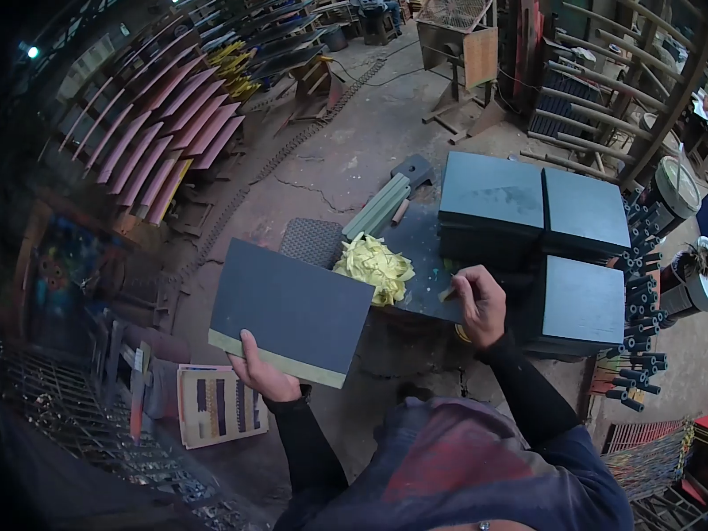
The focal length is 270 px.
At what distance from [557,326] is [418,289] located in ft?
1.22

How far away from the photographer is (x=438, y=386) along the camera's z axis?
1.29 metres

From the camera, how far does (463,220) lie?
484mm

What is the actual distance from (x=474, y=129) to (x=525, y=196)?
177.2cm

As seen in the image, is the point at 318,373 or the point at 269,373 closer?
the point at 269,373

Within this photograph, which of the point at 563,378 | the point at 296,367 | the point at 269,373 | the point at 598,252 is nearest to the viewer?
the point at 269,373

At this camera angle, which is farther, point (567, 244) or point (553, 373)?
point (553, 373)

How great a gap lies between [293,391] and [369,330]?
3.518 feet

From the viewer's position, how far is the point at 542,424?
30.1 centimetres

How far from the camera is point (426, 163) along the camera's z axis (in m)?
1.77

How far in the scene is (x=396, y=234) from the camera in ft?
2.50

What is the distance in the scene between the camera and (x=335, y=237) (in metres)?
1.22

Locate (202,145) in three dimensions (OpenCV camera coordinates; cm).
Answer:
(-137.1, -104.9, 197.4)

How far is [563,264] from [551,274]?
40mm

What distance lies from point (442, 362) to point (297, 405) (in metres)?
1.21

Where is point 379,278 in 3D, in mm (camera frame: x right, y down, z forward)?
(53, 28, 578)

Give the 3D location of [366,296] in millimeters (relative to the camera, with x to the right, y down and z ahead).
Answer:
(16, 41, 355)

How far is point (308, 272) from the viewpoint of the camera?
34.9 centimetres

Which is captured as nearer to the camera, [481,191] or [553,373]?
[481,191]

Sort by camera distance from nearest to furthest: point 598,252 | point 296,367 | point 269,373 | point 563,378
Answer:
point 269,373 < point 296,367 < point 598,252 < point 563,378

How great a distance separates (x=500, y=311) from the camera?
32.9 centimetres

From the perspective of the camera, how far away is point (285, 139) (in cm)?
245.2

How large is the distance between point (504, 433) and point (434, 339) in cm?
104.6
